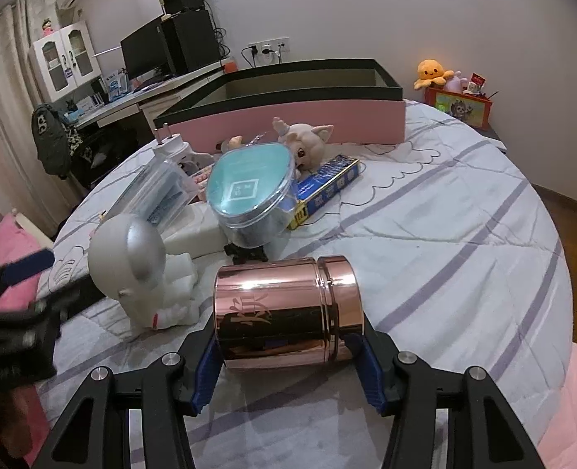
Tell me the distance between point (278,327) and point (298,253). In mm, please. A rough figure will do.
~72 mm
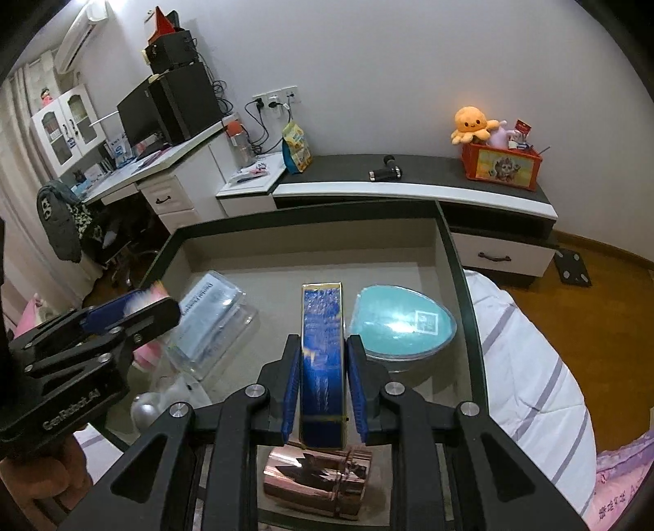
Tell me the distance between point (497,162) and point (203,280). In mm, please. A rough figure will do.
~1017 mm
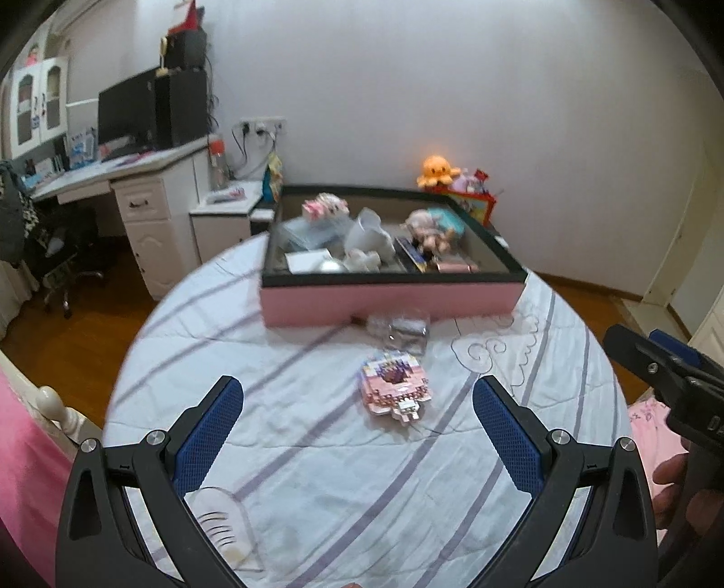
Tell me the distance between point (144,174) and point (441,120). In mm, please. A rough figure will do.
~1332 mm
